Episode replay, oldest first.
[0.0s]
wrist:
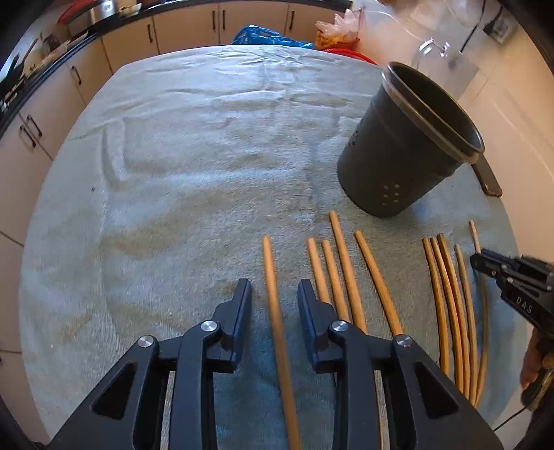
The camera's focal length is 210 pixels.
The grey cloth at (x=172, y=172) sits 15.5 centimetres from the camera.
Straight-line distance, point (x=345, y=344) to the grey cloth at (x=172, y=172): 16.6 centimetres.
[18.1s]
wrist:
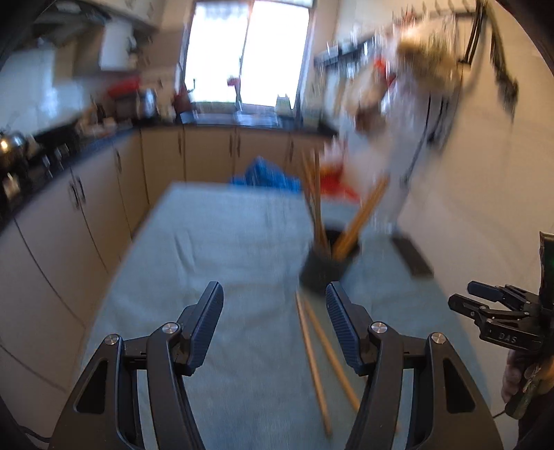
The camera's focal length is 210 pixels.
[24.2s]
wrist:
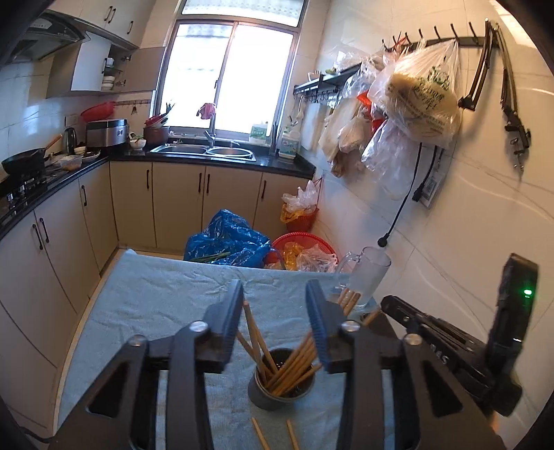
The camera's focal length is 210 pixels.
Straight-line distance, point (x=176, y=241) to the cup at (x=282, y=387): 144.1 centimetres.
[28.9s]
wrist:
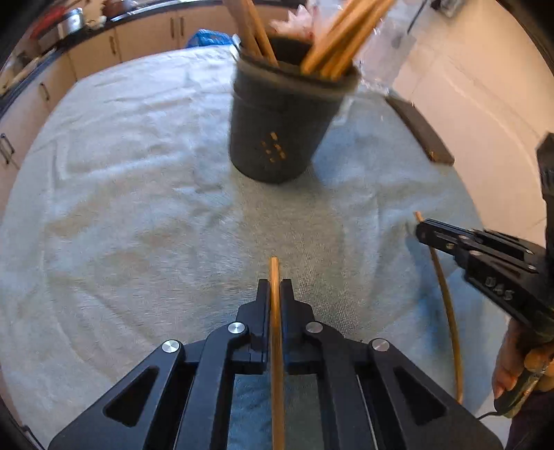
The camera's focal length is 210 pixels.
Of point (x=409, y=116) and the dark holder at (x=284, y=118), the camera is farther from point (x=409, y=116).
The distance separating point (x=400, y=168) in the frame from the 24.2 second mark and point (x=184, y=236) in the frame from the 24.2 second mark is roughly 139.9 centimetres.
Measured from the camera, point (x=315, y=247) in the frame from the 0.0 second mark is 14.4 centimetres away.
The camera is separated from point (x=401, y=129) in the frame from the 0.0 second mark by 9.3 centimetres.
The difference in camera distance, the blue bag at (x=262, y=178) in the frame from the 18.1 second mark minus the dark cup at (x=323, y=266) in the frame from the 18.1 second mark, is 64.1 centimetres.
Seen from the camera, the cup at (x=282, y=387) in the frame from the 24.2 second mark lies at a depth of 23.9 centimetres.
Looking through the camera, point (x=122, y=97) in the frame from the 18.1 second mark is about 99.5 centimetres away.
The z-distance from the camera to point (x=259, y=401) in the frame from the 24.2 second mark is 24.3 centimetres.
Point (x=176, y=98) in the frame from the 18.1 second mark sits 134.8 centimetres from the camera.
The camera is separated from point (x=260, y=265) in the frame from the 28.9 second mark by 14.1 centimetres.
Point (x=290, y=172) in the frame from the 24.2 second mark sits 136.8 centimetres from the camera.
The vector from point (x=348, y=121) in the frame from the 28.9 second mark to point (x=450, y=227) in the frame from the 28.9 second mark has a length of 17.8 centimetres.
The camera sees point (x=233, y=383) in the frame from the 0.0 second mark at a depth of 10.4 centimetres.
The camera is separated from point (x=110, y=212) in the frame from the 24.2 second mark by 120.9 centimetres.
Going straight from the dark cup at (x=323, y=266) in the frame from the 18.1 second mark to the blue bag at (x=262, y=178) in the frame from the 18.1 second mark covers 71.6 centimetres.
